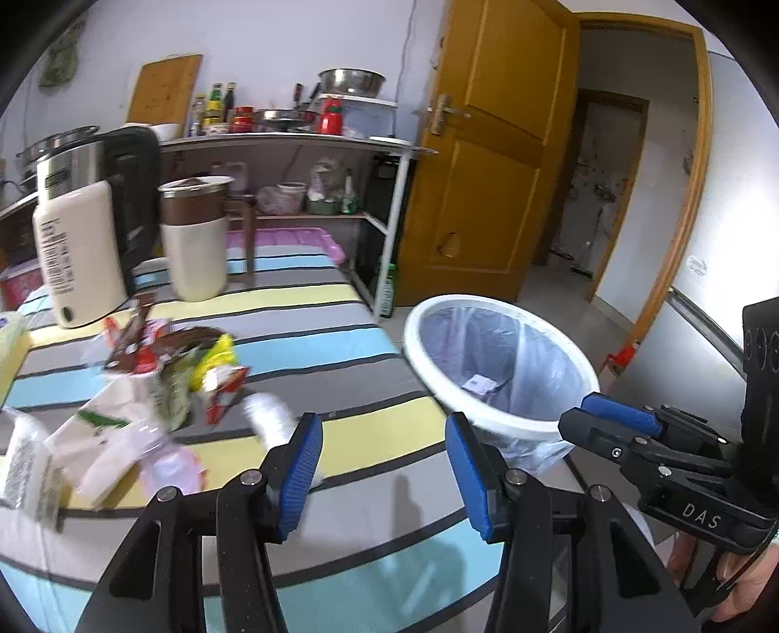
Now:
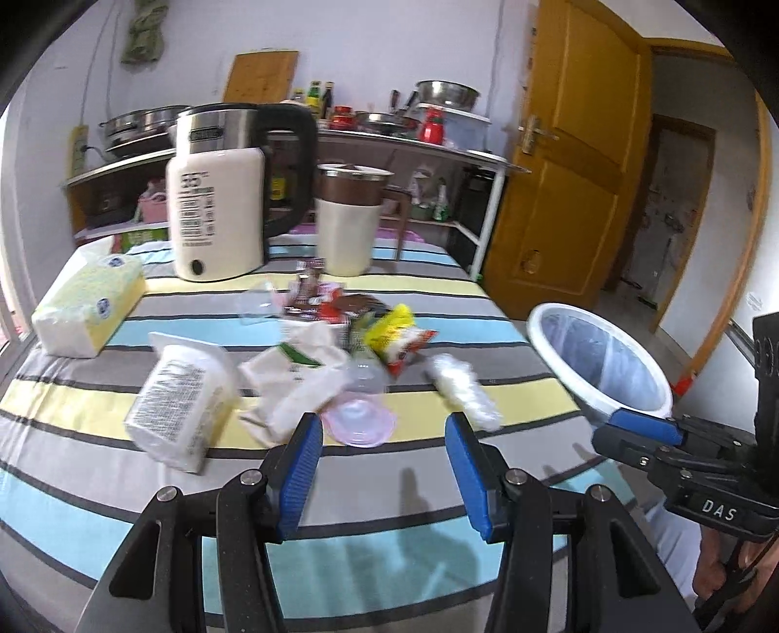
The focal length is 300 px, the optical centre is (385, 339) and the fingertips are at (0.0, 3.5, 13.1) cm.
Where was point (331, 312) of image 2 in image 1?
[149, 357]
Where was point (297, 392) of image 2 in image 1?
[103, 458]
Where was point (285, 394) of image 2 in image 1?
[91, 461]
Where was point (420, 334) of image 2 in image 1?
[232, 372]
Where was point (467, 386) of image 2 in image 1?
[278, 432]
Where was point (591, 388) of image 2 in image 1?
[479, 402]
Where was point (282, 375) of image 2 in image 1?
[87, 442]
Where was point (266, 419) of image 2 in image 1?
[78, 487]
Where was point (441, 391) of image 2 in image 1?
[258, 437]
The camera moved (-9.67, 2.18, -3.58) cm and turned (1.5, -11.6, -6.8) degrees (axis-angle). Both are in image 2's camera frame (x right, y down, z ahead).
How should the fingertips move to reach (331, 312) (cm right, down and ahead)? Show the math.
In image 1: (149, 357)
Lens distortion: too large to triangulate
Depth by eye: about 24.1 cm
Right of the camera: about -4.5 cm
Down from the camera: about -2.2 cm
From the fingertips = (right, down, depth) - fingertips = (-4.5, -2.2, 24.1) - (0.0, 3.5, 13.1) = (-4.5, -5.7, 11.0) cm
Would closing now pinch that exact spot? no
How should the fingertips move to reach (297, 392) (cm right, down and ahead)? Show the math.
In image 1: (103, 458)
Lens distortion: too large to triangulate
Depth by eye: about 17.0 cm
Right of the camera: about -5.2 cm
Down from the camera: about 3.1 cm
From the fingertips = (right, down, depth) - fingertips = (-5.2, 3.1, 17.0) - (0.0, 3.5, 13.1) = (-5.2, -0.4, 3.9) cm
Would closing now pinch that exact spot? no
